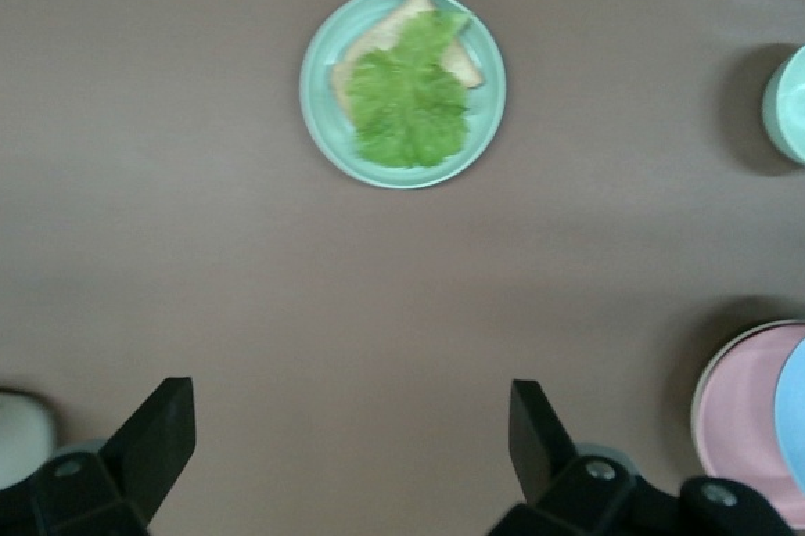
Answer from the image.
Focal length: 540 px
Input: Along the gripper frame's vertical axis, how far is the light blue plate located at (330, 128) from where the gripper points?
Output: 4.3in up.
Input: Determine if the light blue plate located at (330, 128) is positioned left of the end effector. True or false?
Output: True.
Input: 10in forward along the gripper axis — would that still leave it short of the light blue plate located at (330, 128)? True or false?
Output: True.
